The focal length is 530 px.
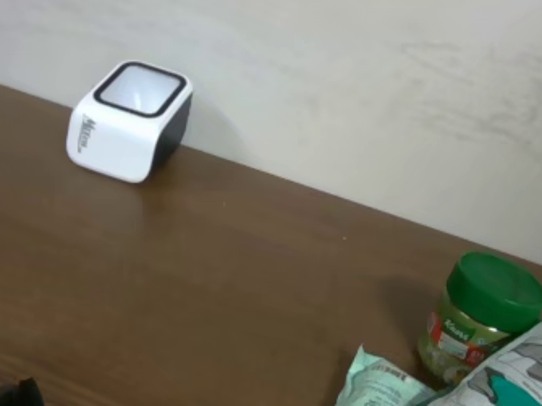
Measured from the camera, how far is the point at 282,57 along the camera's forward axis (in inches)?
23.26

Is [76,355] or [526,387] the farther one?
[76,355]

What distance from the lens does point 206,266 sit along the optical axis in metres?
0.44

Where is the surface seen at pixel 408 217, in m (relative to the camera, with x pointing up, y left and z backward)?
(-0.018, -0.166, -0.629)

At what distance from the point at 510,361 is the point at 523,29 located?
0.36 metres

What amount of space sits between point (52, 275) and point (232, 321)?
0.13 m

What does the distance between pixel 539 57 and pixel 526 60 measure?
0.041 ft

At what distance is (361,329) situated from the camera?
41.3 centimetres

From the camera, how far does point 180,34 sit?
1.991ft

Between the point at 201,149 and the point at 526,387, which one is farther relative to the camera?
the point at 201,149

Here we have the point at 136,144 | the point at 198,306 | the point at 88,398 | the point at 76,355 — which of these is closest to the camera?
the point at 88,398

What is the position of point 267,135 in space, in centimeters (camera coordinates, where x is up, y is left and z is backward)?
(8.0, 0.3, -62.9)

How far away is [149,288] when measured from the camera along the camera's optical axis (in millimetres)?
395

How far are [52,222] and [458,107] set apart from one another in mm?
422

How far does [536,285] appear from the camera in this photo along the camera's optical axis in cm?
36.6

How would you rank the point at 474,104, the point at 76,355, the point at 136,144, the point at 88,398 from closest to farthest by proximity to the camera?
the point at 88,398 → the point at 76,355 → the point at 136,144 → the point at 474,104

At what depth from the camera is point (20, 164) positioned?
520 mm

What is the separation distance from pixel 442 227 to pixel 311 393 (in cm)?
35.1

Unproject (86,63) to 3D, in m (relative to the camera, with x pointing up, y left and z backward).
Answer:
(0.167, 0.221, -0.647)

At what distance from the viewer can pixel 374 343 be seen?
400 millimetres

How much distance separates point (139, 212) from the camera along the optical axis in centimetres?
49.2

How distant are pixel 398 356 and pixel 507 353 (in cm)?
9.0

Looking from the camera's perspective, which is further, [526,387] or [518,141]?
[518,141]
